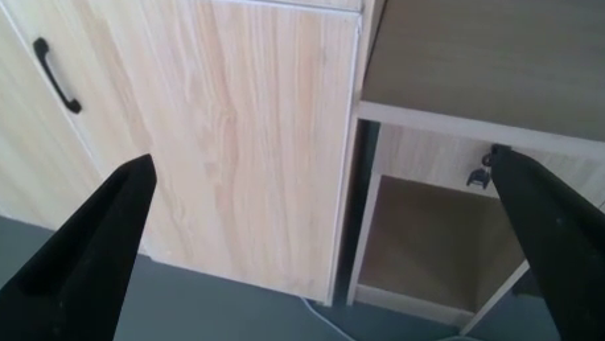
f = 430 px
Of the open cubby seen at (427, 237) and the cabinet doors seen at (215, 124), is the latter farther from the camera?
nope
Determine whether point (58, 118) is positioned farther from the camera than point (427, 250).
nope
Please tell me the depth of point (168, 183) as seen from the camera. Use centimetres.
74.0 centimetres
